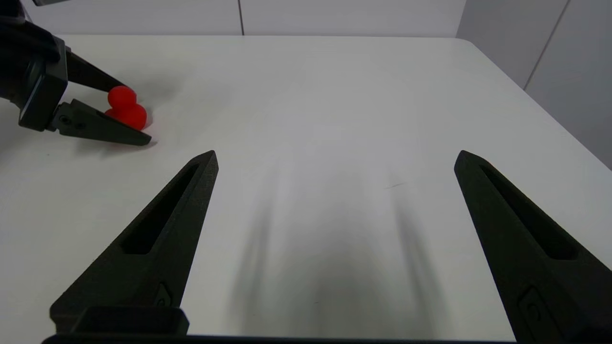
<question>Depth-wise, how much farther is pixel 294,55 than pixel 348,210? Use mm. Return JSON.</question>
<answer>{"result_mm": 237}</answer>
<question>What distance is pixel 274,36 from the camera at? Use mm. Return JSON.</question>
<answer>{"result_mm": 585}</answer>
<question>Of pixel 526,219 and pixel 80,175, is the latter farther from the camera? Return JSON.</question>
<answer>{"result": true}</answer>
<question>camera-to-pixel 440,210 minus camera-to-pixel 560,287? Use mm. Return JSON.</question>
<answer>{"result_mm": 197}</answer>
<question>I'm wondering how far pixel 440,210 is from pixel 294,55. Use mm. Return JSON.</question>
<answer>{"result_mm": 362}</answer>
<question>For the log: distance between pixel 526,219 and pixel 560,287? Use mm. Return JSON.</question>
<answer>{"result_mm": 29}</answer>
